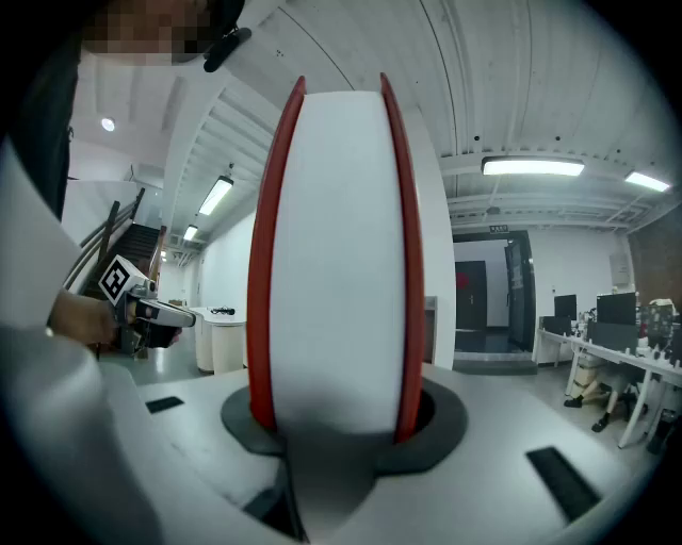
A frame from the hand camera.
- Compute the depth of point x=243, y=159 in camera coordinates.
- Around 162.3 centimetres.
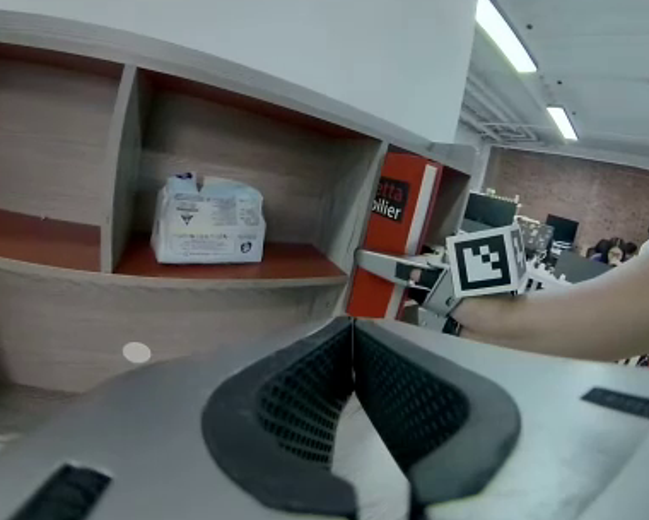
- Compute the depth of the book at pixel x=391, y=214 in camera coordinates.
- Around 32.4 centimetres.
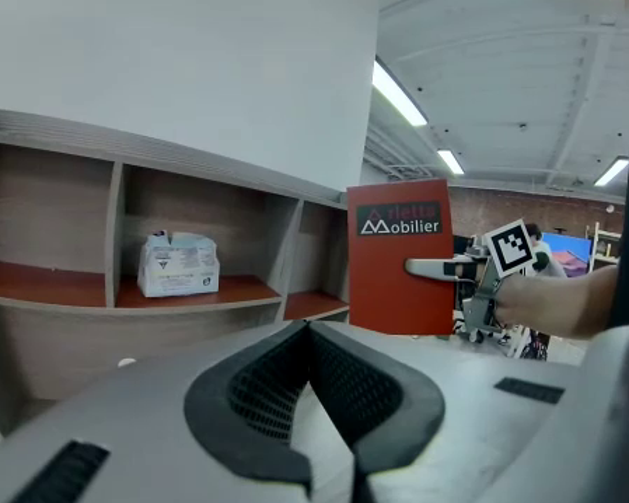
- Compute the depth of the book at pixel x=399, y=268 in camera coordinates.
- Around 32.4 centimetres.
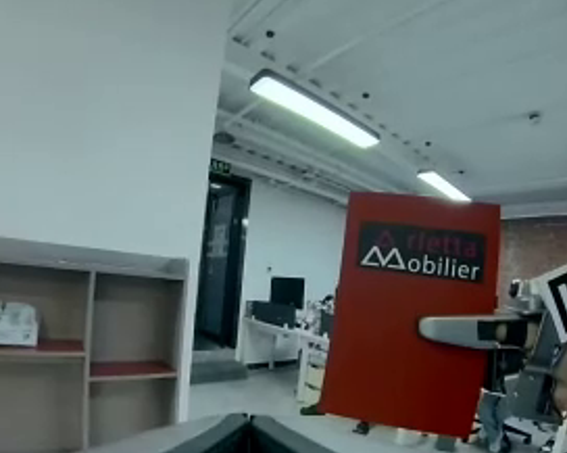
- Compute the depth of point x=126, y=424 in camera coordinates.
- Around 79.4 centimetres.
